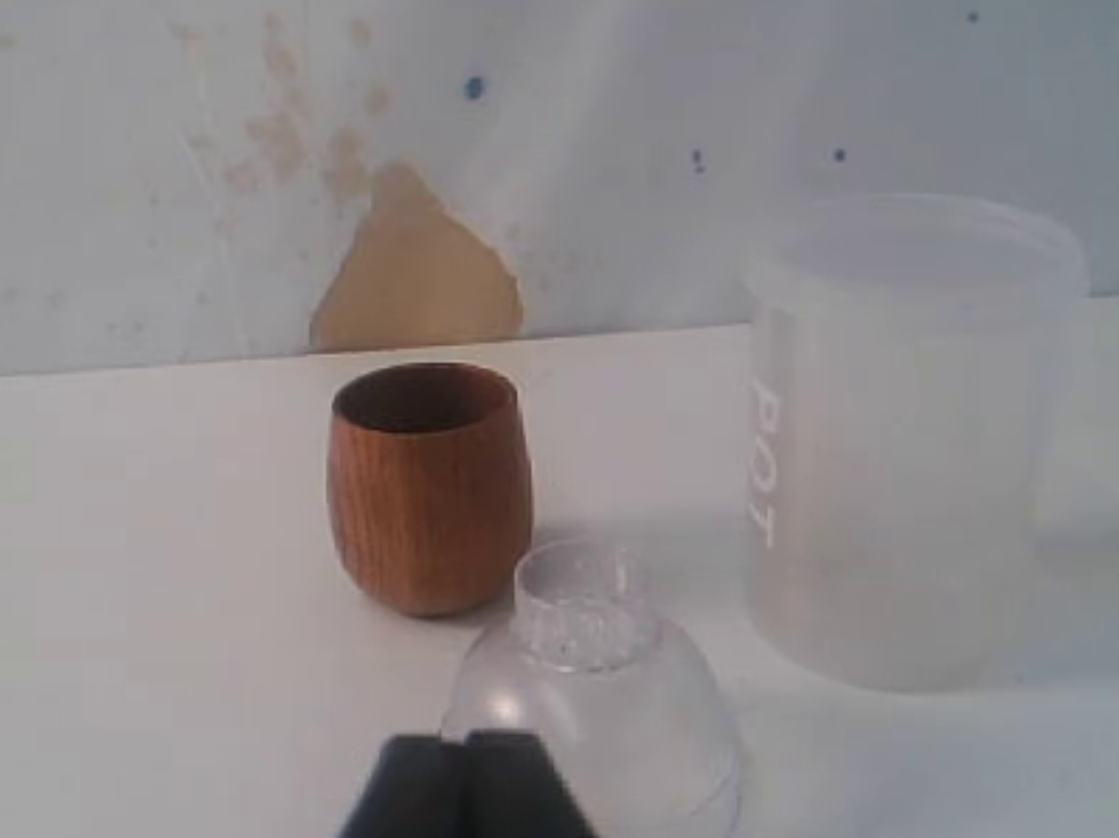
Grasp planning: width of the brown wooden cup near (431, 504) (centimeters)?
Approximately 7.3 cm.
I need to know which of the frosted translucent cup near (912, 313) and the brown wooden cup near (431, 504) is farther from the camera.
My answer is the brown wooden cup.
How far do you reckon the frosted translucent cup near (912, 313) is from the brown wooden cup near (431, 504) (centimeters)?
approx 16.9 cm
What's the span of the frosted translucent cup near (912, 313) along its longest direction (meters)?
About 0.163 m, I think.
